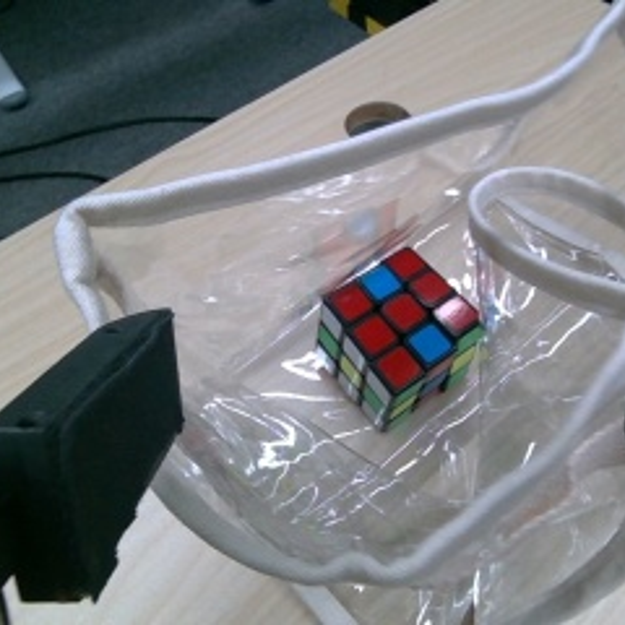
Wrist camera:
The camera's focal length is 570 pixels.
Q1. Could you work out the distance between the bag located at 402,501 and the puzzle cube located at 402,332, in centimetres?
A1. 8 centimetres

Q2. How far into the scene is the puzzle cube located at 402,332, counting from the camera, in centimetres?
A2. 27 centimetres

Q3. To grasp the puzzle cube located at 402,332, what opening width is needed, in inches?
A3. 3 inches

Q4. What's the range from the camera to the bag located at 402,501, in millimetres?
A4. 267 millimetres

